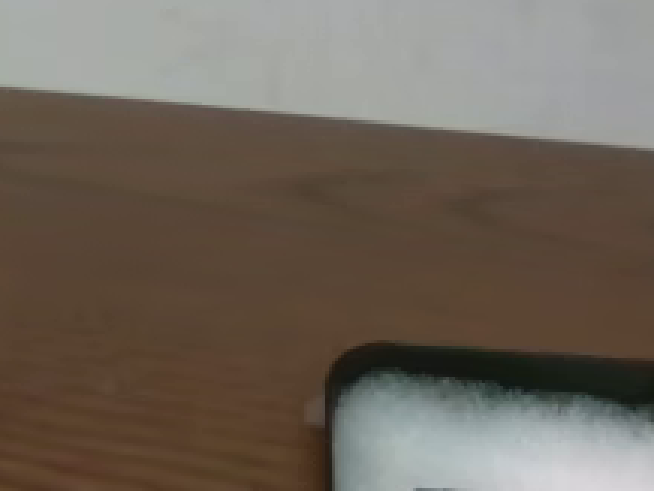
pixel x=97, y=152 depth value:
563 millimetres
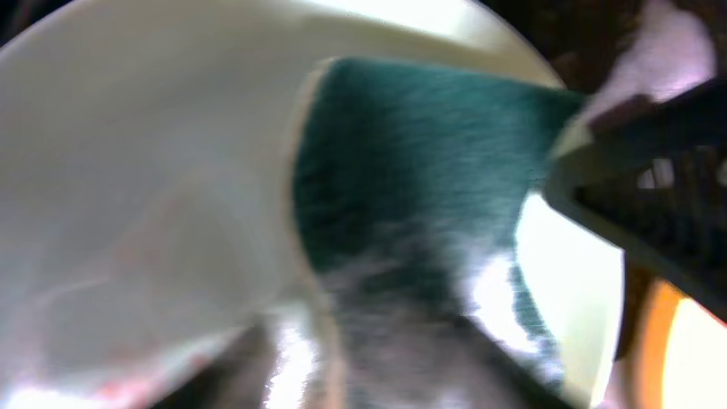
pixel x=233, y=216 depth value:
102 millimetres
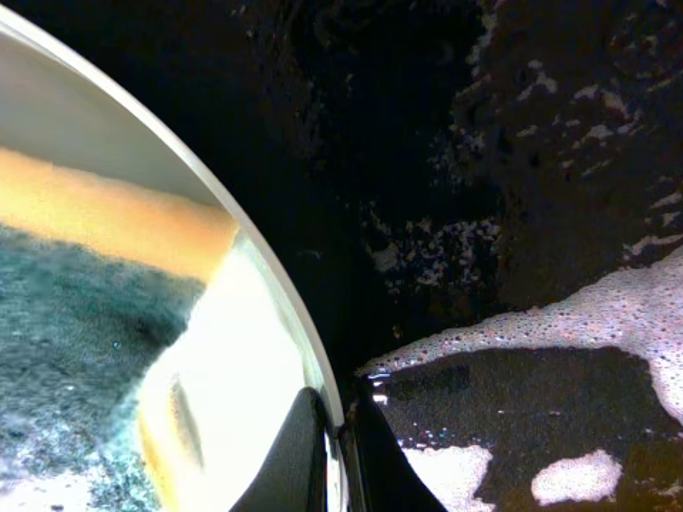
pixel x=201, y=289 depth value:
86 millimetres
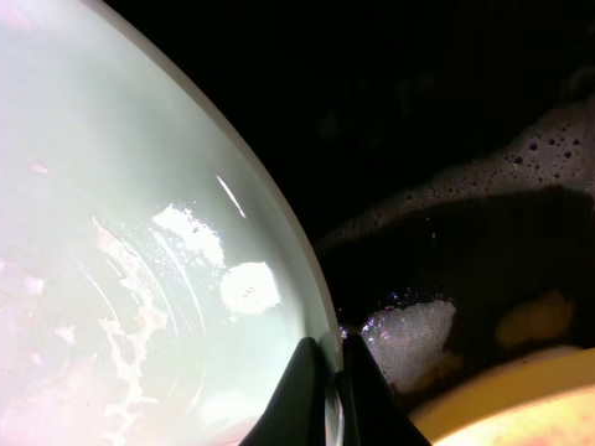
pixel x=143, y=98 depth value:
83 millimetres
